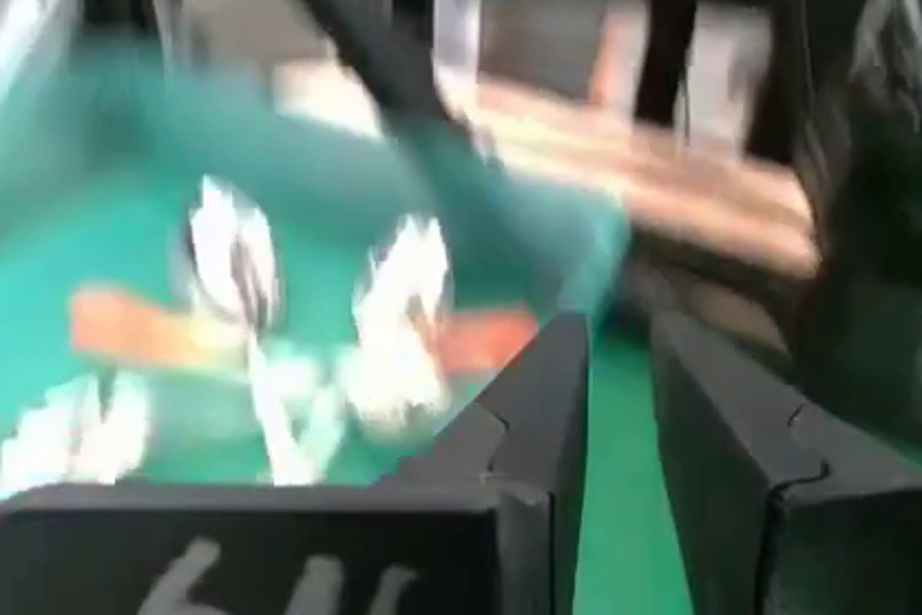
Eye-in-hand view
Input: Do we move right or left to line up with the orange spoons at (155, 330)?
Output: left
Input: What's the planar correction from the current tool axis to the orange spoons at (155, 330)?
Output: 6.2 inches left; 3.0 inches down
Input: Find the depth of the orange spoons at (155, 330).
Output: 10.4 inches
